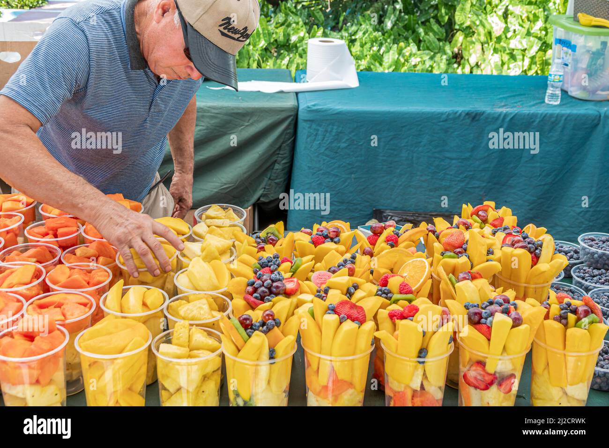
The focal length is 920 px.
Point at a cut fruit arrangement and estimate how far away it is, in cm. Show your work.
Pixel: (414, 352)
Edge pixels: (413, 405), (416, 300)
Size in pixels = sqrt((416 - 413)^2 + (405 - 300)^2) = 105 px
Physical size: about 14.1 cm
Distance from the camera = focal length * physical size / size in pixels = 920 * 14.1 / 105 = 123.5 cm
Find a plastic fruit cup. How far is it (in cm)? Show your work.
Pixel: (70, 347)
Edge pixels: (69, 292), (77, 392)
Size in pixels = sqrt((77 - 69)^2 + (392 - 292)^2) = 100 px
Physical size: about 13.9 cm
Distance from the camera = focal length * physical size / size in pixels = 920 * 13.9 / 100 = 127.9 cm
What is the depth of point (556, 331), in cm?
125.1
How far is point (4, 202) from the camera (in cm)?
154.0
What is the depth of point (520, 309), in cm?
125.9
